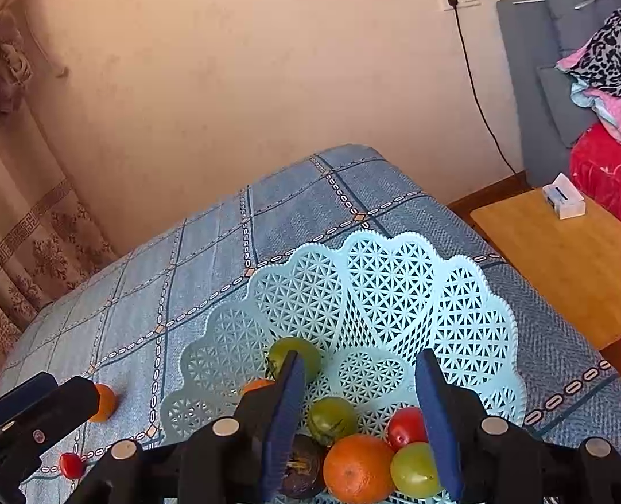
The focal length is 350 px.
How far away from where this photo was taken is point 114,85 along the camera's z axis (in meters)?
0.943

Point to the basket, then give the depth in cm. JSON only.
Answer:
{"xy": [381, 270], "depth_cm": 22.8}

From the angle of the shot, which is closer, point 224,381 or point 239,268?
point 224,381

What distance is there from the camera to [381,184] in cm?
39.6

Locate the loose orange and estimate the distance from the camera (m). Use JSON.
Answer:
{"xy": [105, 402], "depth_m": 0.287}

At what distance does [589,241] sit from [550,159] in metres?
0.616

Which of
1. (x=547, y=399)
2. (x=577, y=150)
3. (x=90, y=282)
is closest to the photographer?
(x=547, y=399)

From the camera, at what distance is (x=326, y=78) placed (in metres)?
1.078

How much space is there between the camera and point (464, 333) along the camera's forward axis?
0.567 feet

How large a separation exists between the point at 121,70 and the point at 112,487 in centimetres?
123.1

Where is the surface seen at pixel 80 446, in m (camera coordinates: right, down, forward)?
(-0.254, 0.197, 0.273)

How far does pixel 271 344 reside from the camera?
0.251 metres

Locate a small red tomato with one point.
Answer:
[71, 465]

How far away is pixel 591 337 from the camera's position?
0.542 meters

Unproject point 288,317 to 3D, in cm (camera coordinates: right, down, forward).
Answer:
(-1.6, 4.8, 25.6)

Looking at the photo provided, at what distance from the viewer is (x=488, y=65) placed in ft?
3.647

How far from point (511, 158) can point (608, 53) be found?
2.234ft

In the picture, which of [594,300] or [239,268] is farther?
[594,300]

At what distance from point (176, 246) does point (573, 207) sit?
0.981 meters

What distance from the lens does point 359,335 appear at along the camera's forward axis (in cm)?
23.8
